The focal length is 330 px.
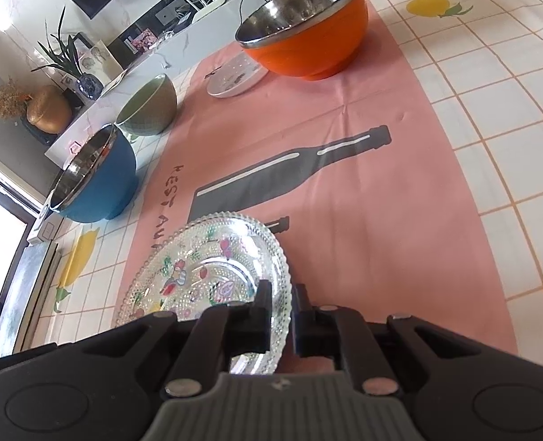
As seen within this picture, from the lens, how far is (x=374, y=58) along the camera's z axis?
262 mm

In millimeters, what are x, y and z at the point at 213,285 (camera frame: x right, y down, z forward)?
(-35, 39, 199)

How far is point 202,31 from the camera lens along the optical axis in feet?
4.426

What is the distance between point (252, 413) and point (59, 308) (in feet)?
1.305

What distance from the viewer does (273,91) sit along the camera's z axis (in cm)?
32.1

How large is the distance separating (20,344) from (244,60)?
49.1cm

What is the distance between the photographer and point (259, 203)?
0.240m

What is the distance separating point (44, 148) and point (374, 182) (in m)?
2.676

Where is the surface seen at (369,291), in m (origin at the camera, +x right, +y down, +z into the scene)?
(0.049, 0.035, 0.159)

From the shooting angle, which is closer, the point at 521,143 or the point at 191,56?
the point at 521,143

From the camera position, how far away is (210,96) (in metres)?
0.402

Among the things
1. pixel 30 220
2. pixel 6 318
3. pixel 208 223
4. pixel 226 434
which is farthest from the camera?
pixel 30 220

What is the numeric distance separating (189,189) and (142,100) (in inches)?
9.20

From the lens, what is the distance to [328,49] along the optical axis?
0.243 meters

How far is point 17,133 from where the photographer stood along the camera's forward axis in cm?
189.4

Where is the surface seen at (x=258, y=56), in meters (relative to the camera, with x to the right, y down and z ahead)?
(-0.011, -0.139, 0.260)

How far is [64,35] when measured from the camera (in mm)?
1500

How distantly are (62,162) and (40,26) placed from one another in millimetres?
1018

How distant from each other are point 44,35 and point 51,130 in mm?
659

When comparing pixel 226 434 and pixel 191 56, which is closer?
pixel 226 434

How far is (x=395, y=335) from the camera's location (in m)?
0.078

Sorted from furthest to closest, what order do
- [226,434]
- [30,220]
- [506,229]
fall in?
[30,220] > [506,229] > [226,434]
